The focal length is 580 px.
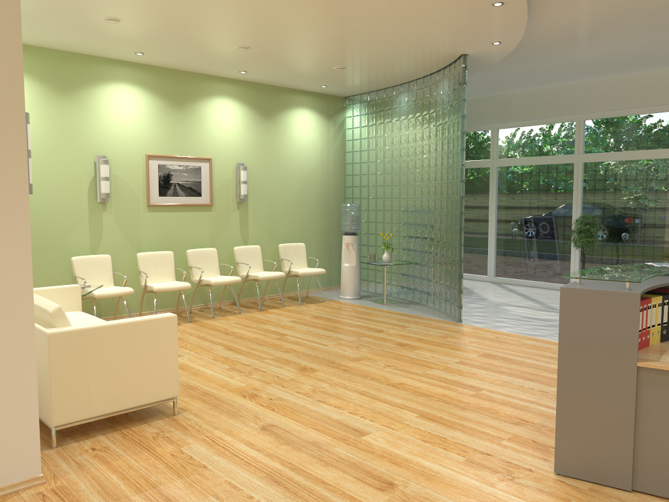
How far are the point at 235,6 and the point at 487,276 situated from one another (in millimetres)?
7533

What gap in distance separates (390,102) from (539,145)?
118 inches

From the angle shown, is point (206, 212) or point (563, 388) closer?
point (563, 388)

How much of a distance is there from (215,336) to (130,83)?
11.5 ft

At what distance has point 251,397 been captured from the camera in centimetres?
460

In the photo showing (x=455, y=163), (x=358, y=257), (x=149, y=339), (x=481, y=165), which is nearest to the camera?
(x=149, y=339)

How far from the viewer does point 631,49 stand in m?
7.46

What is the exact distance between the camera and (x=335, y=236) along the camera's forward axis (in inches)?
399

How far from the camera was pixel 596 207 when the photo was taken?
379 inches

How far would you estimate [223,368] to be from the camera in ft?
17.6

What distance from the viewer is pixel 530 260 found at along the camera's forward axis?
10.6m

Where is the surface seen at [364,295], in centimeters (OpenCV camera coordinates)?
(49, 74, 955)

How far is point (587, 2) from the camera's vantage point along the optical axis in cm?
570

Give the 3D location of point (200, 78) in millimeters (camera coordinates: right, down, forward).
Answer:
(-1890, -2444, 8195)

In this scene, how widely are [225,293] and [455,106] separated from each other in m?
4.25

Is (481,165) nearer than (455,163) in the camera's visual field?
No

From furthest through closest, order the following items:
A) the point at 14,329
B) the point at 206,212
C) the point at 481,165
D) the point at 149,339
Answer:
the point at 481,165 → the point at 206,212 → the point at 149,339 → the point at 14,329

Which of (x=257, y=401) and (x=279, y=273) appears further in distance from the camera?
(x=279, y=273)

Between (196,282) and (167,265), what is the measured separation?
17.9 inches

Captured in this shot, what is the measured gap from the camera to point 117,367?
12.7 ft

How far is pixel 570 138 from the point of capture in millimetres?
9879

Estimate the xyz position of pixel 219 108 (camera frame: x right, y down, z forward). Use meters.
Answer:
(-1.68, -2.07, 8.43)

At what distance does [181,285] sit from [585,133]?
699 centimetres
